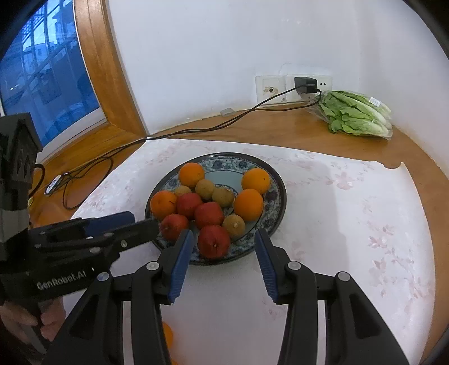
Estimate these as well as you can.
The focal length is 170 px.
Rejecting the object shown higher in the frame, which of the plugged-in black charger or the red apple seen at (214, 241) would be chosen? the red apple
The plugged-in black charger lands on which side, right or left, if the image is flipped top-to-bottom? right
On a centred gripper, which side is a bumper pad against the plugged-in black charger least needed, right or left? left
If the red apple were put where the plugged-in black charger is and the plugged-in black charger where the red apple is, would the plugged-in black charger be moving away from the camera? no
